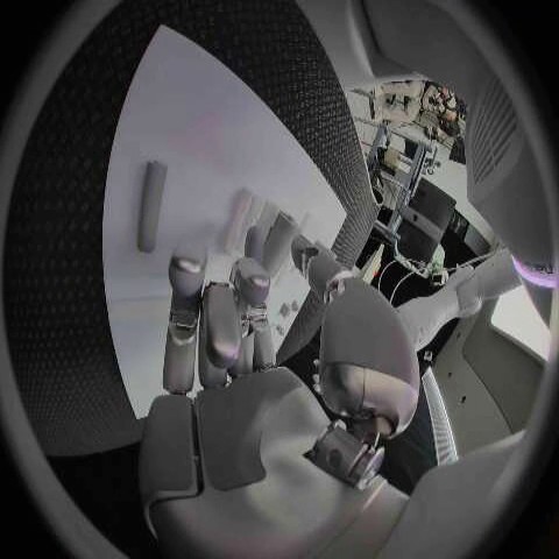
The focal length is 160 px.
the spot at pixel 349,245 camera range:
47 centimetres.
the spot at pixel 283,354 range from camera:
55 centimetres.
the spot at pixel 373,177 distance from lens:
98 centimetres.
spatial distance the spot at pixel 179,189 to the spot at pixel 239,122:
6 centimetres.
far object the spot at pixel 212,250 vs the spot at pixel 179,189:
The spot at pixel 212,250.
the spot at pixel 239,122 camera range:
10 centimetres.
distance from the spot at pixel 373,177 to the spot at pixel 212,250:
132 centimetres.
